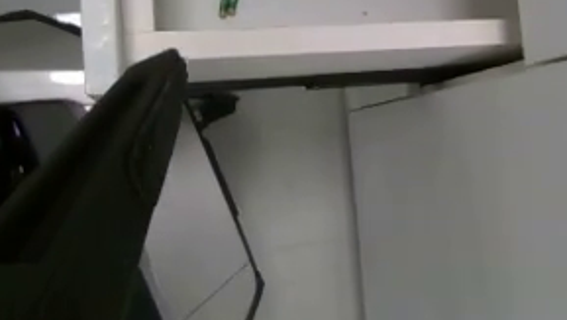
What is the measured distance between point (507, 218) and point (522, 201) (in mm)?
28

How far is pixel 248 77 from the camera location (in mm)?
492

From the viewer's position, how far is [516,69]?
39.8cm

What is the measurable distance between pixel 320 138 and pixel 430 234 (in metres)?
0.331

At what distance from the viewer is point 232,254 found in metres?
0.662

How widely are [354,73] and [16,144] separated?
1.119 ft

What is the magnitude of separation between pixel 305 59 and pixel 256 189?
1.556 ft

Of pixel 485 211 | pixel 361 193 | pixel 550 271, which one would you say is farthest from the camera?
pixel 361 193

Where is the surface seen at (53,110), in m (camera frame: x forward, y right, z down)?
(0.634, -0.210, -0.048)

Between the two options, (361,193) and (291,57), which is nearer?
(291,57)

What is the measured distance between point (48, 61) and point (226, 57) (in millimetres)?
299

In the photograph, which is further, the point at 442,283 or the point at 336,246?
the point at 336,246

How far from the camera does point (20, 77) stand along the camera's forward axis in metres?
0.629

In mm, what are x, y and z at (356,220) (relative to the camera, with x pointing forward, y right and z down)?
(892, 101, 83)

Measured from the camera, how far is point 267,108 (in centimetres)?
87.5

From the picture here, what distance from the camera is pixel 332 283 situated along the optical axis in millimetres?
895

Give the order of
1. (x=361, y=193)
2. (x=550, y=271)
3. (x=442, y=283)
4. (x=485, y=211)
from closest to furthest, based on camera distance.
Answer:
(x=550, y=271) → (x=485, y=211) → (x=442, y=283) → (x=361, y=193)

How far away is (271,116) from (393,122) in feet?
0.863

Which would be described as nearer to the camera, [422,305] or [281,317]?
[422,305]

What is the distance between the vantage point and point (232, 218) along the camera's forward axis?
26.01 inches

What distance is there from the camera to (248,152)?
2.881ft

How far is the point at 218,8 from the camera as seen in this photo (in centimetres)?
53.5

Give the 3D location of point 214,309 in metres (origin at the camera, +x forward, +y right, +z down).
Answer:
(0.662, -0.064, 0.143)
